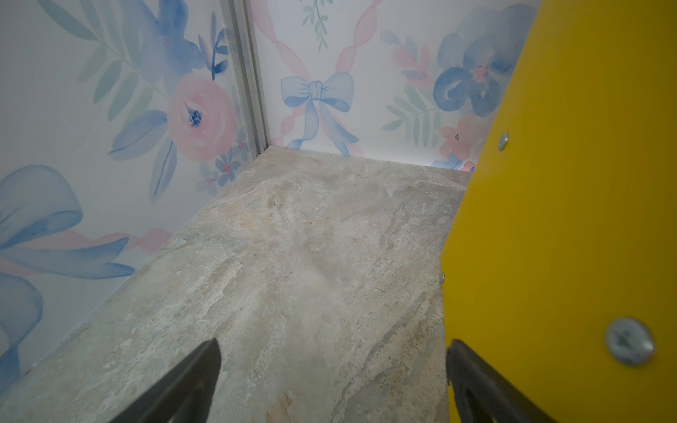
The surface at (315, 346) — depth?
Depth: 7.6 inches.

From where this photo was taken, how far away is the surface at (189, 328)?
The depth is 8.1 inches.

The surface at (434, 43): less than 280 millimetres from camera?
no

